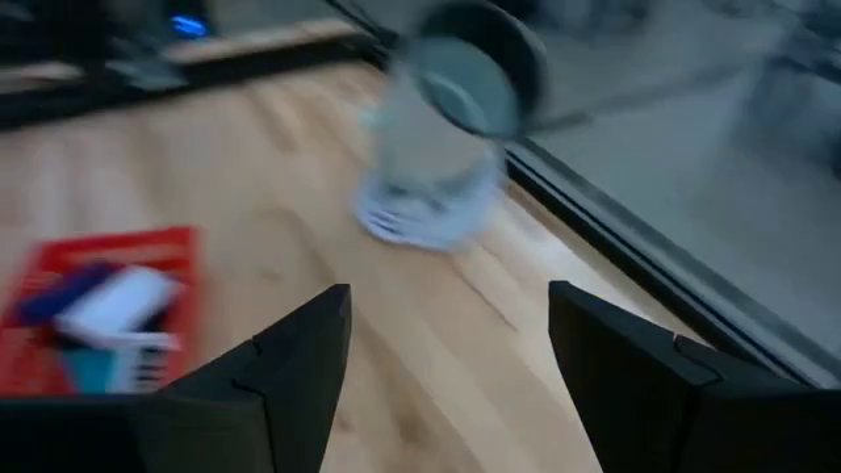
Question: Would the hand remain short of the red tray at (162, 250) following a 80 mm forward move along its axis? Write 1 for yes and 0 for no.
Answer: 1

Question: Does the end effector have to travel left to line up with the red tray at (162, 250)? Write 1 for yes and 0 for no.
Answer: 1

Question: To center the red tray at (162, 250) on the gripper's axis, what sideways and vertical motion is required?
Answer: left: 207 mm; down: 72 mm

